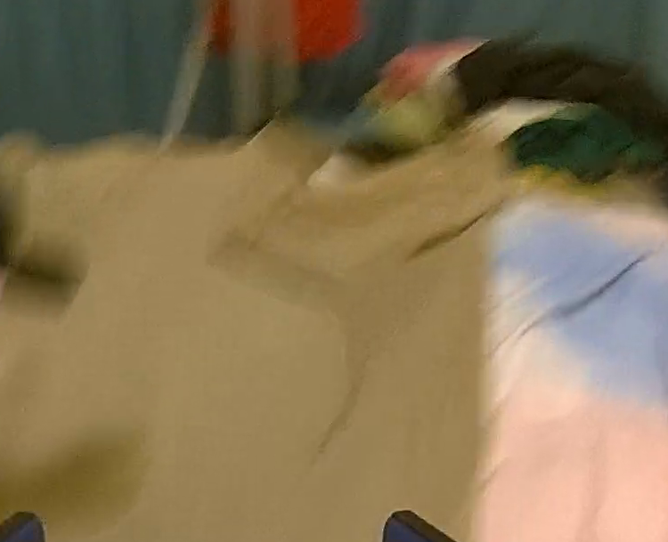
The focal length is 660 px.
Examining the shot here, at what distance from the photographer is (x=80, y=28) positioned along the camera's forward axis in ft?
5.089

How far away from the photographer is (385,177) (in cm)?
57.3

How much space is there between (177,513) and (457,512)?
0.445 feet

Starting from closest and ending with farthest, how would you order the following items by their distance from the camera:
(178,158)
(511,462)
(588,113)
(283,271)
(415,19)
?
(511,462), (283,271), (178,158), (588,113), (415,19)

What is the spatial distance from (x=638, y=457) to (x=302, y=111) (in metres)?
1.290

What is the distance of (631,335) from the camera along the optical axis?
458 mm

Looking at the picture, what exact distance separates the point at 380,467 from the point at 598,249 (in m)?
0.324

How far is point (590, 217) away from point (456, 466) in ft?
1.130

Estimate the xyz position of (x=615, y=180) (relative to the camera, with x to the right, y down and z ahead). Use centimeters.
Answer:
(53.9, -18.4, 118.1)

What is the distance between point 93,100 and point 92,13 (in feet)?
0.777

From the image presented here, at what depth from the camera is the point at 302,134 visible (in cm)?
67.4

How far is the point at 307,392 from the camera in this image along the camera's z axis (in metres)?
0.368

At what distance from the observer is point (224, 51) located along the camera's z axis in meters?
1.222

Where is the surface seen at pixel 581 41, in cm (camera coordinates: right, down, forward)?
(61.0, -56.3, 146.3)

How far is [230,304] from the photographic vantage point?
439mm

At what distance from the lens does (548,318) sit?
46.3cm

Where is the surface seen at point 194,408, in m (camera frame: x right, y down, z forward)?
(-0.076, 0.075, 0.352)

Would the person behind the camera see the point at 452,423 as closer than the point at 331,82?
Yes

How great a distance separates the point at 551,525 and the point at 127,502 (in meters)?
0.213

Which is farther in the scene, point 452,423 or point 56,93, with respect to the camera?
point 56,93

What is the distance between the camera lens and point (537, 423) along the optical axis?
373mm

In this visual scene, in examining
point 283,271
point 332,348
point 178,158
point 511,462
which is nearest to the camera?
point 511,462

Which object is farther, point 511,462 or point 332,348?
point 332,348
